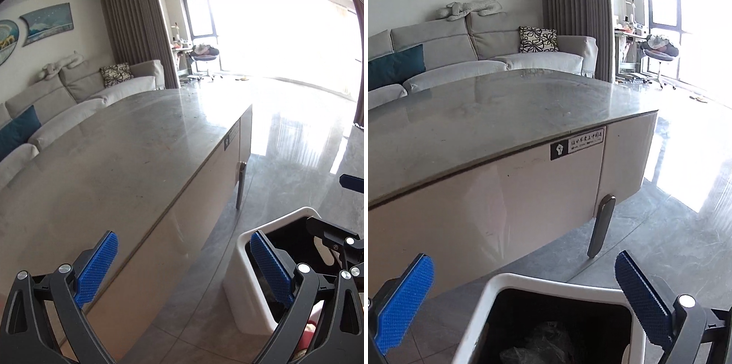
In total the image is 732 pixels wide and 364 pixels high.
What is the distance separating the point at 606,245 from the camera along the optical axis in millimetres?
663

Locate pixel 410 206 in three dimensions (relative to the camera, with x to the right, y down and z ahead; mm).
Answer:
(-167, 29, 232)

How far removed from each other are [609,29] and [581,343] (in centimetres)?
234.3

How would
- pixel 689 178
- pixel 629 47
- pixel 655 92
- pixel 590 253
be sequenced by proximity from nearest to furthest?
pixel 590 253 → pixel 689 178 → pixel 655 92 → pixel 629 47

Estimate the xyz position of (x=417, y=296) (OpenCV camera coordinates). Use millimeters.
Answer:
(-58, 51, 78)

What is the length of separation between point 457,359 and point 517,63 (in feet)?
5.654

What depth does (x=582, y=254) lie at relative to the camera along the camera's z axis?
0.636 meters

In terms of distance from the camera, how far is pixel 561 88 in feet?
1.810

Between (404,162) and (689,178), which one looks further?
(689,178)

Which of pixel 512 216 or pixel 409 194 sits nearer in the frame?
pixel 409 194

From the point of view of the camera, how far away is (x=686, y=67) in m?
2.869

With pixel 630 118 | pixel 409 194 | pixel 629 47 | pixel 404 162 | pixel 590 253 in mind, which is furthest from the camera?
pixel 629 47

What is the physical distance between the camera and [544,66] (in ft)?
5.350

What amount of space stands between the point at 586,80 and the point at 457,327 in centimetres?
79.2

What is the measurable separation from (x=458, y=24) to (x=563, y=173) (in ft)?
6.852

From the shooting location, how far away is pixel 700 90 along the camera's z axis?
279.8cm

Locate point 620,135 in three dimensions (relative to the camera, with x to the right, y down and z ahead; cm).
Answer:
(13.6, -9.0, 41.4)

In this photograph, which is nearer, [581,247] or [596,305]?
[596,305]

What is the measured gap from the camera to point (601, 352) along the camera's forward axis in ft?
0.853

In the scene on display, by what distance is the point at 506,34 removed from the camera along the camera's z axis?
1.855m

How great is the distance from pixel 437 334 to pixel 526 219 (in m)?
0.385

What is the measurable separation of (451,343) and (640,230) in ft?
2.170

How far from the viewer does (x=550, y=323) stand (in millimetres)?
290
